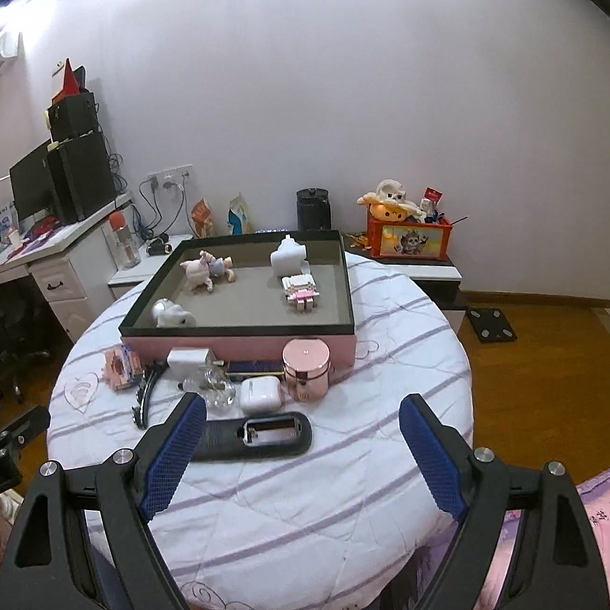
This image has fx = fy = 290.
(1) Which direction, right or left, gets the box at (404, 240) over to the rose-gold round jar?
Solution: left
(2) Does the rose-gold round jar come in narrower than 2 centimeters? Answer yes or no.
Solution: no
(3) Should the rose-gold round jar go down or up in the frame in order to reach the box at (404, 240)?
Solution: up
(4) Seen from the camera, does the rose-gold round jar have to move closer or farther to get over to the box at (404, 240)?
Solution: farther
